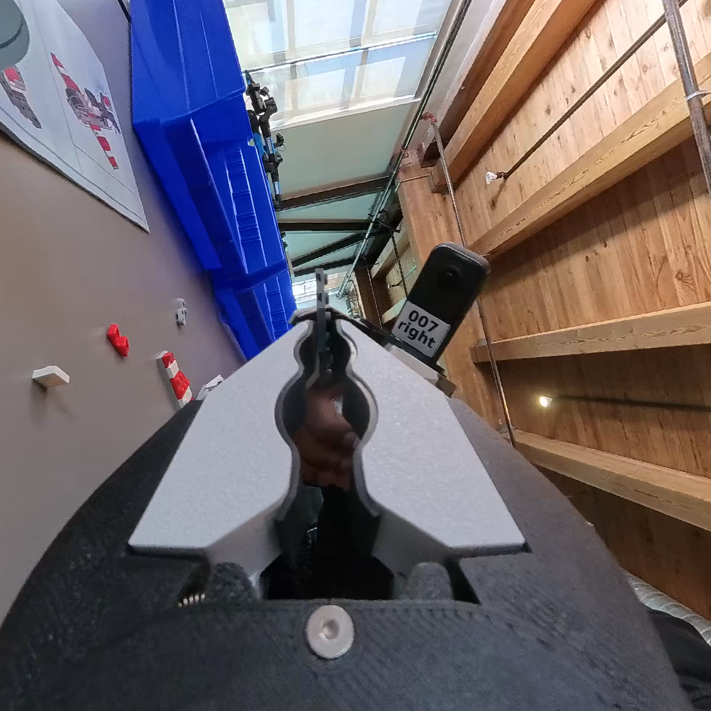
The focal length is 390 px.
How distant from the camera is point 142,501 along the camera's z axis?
0.068 meters

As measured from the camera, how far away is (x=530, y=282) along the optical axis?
436.6cm

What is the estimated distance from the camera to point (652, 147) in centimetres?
256.8

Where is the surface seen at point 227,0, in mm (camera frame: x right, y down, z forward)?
(-938, -2543, 2852)

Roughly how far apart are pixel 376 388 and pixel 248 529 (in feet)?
0.152

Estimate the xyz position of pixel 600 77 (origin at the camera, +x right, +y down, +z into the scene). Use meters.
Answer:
(1.749, -1.994, 3.052)

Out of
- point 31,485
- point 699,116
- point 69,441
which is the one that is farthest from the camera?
point 699,116

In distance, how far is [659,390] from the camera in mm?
3146

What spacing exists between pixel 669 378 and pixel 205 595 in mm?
3745

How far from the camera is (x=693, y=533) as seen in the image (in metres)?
3.151

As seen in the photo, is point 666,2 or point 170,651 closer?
point 170,651

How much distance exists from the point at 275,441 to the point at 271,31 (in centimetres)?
413.6

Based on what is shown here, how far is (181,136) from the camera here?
13.23 inches

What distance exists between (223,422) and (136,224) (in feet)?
0.848

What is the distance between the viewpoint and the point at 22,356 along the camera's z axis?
0.129 metres

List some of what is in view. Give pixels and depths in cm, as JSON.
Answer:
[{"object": "red-and-white strip", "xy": [176, 377], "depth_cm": 26.2}, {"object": "white tile", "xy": [50, 376], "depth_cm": 13.2}]

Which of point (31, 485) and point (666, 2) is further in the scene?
point (666, 2)

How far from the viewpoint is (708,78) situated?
6.928ft
